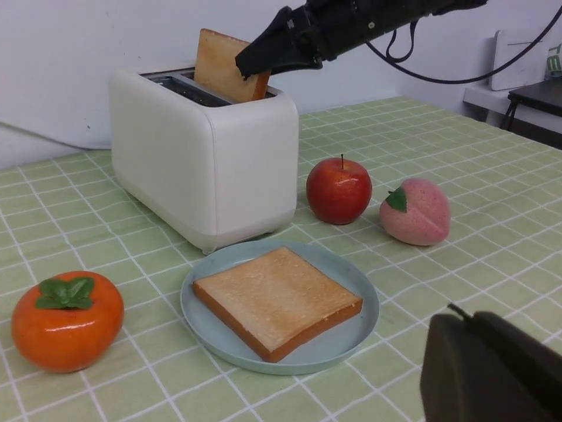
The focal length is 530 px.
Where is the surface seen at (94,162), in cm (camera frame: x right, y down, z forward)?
(-27.4, -7.1, 76.8)

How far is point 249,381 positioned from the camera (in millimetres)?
421

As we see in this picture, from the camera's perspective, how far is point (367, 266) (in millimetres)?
581

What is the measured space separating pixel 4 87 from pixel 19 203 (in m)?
0.173

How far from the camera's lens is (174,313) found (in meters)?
0.486

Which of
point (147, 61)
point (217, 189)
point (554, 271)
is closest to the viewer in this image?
point (217, 189)

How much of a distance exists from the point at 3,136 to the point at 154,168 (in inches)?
11.74

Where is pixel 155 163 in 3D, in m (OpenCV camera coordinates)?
(-0.136, -0.052, 0.568)

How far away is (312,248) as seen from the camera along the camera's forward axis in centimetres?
57.1

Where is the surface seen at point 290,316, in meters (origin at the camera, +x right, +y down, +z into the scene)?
(0.009, 0.093, 0.468)

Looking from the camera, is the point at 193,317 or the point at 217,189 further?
the point at 217,189

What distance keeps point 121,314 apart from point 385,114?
31.54 inches

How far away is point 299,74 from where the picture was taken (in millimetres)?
1012

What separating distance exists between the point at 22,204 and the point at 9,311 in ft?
0.698

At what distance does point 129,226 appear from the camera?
61.7 cm

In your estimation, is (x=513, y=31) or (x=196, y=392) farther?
(x=513, y=31)

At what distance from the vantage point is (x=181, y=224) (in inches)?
22.02

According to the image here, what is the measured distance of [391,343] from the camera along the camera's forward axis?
0.476m

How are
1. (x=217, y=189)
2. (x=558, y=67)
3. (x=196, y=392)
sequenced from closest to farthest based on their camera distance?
(x=196, y=392), (x=217, y=189), (x=558, y=67)

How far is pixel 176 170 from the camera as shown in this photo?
537mm

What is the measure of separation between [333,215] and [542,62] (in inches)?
44.56

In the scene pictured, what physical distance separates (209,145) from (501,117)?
106.4cm

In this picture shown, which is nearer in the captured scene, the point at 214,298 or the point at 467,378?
the point at 467,378
